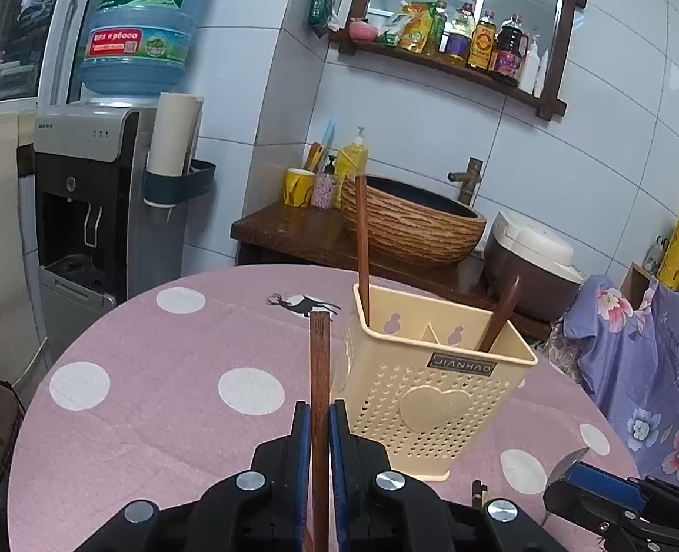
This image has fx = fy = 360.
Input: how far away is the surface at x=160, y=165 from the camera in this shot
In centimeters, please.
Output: approximately 62.1 cm
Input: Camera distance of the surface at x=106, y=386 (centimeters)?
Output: approximately 29.1 cm
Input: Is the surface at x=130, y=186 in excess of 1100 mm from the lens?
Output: no
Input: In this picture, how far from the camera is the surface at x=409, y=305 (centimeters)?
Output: approximately 28.6 cm
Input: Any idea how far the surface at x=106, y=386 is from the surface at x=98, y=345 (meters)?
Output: approximately 0.071 m
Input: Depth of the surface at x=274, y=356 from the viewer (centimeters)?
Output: approximately 40.9 cm
